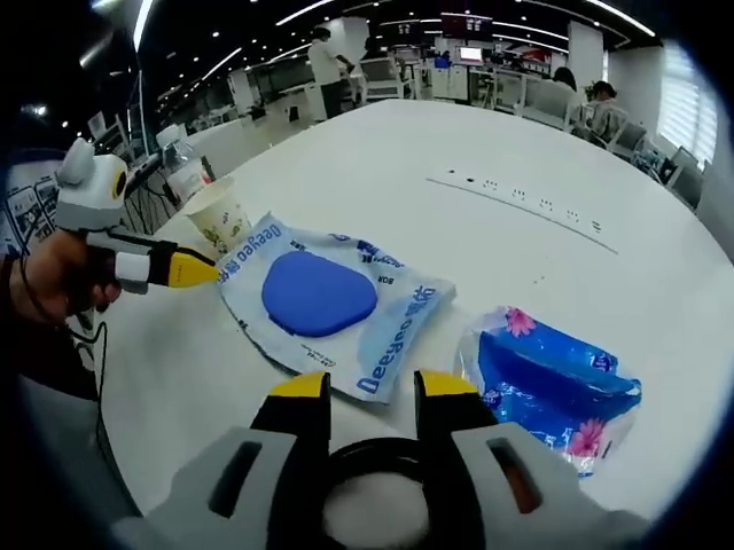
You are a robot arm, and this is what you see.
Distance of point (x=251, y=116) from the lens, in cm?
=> 441.8
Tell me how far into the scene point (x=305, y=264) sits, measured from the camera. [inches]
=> 8.6
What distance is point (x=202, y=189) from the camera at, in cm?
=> 23.0
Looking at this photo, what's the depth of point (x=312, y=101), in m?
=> 3.203
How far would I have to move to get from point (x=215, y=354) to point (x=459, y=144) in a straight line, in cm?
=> 50.4
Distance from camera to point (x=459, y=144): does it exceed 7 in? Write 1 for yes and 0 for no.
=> 1
